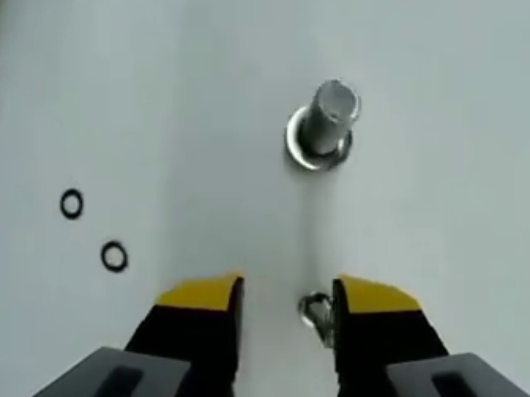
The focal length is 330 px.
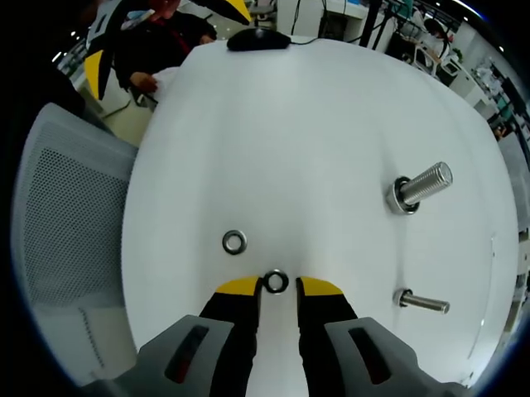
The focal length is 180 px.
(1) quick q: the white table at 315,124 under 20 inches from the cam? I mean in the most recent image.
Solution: yep
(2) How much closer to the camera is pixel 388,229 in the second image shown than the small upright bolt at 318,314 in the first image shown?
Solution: 1.6 inches
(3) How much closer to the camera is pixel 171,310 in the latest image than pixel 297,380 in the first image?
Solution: 2.4 inches
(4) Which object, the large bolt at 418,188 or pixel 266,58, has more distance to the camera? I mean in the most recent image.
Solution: pixel 266,58
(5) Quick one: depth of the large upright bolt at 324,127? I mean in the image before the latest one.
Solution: 5.1 inches
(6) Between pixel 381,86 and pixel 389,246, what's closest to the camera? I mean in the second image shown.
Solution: pixel 389,246
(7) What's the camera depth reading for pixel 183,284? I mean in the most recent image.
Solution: 4.7 inches
